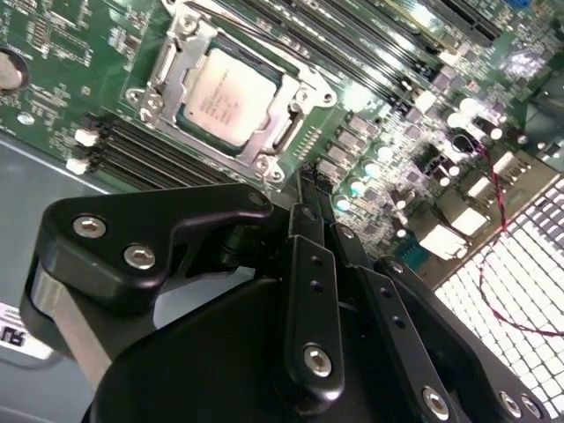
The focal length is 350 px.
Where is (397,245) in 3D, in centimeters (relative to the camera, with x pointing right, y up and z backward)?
(8.1, -2.5, -24.4)

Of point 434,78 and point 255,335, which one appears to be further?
point 434,78

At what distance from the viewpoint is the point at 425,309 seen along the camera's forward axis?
10.2cm

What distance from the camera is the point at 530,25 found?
173 mm

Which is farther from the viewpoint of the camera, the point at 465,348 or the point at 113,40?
the point at 113,40

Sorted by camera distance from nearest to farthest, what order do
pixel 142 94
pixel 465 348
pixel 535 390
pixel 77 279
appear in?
pixel 77 279 → pixel 465 348 → pixel 535 390 → pixel 142 94

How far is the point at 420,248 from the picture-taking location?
234mm

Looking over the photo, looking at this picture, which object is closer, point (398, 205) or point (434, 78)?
point (434, 78)

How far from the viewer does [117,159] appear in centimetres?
21.4

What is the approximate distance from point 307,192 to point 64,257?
93mm

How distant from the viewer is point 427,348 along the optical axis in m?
0.097

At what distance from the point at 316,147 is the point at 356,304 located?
0.432 ft

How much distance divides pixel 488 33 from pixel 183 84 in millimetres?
155

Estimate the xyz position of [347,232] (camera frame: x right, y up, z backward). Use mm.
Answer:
(24, -8, -127)

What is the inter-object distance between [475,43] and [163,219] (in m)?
0.182

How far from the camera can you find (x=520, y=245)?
0.179 m

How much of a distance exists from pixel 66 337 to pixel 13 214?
0.469ft

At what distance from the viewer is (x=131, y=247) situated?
0.238ft

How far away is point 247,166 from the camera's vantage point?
8.46 inches

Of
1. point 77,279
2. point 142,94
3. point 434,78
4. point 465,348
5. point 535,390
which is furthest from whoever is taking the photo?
point 142,94

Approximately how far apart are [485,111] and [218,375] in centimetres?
20.3

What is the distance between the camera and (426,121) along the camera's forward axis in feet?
0.654

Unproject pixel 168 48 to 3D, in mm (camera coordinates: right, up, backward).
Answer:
(-58, 84, -179)
